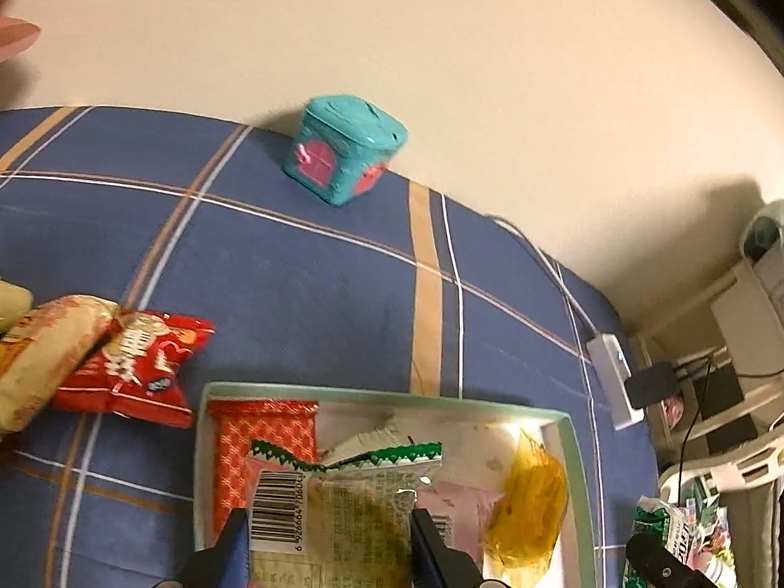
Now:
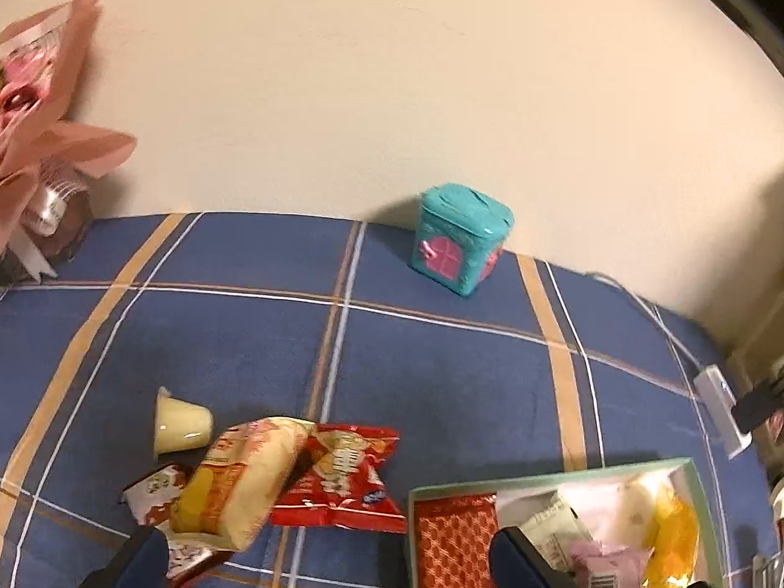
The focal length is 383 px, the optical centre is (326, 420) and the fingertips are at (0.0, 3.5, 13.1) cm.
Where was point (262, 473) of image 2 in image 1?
[48, 349]
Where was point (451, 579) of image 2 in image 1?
[248, 493]
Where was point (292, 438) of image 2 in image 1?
[92, 318]
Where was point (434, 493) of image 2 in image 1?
[238, 391]
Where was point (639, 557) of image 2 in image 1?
[483, 501]
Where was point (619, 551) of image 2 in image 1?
[459, 490]
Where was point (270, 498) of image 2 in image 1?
[53, 378]
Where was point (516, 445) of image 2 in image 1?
[355, 358]
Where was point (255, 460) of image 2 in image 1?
[43, 336]
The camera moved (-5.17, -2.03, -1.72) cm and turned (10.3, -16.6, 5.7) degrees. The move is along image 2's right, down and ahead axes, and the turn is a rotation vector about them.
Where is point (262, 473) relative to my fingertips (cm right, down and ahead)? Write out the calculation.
In image 1: (48, 349)
Lens distortion: too large to triangulate
Depth ≈ 19.3 cm
Right of the camera = (x − centre x) × depth / focal length = (262 − 326) × 19.3 / 383 = -3.2 cm
Down from the camera = (y − centre y) × depth / focal length = (473 − 420) × 19.3 / 383 = 2.7 cm
Offset = (right, down, depth) − fingertips = (-3.2, 2.7, 19.3) − (0.0, 3.5, 13.1) = (-3.2, -0.8, 6.2) cm
Between the fingers? no
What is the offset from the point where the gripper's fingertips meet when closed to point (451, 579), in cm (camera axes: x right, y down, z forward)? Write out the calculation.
In image 1: (248, 493)
Lens distortion: too large to triangulate
Depth ≈ 19.7 cm
Right of the camera ≈ 7.2 cm
Down from the camera ≈ 9.1 cm
Offset = (right, down, depth) − fingertips = (7.2, 9.1, 19.7) − (0.0, 3.5, 13.1) = (7.2, 5.6, 6.6) cm
Between the fingers? no
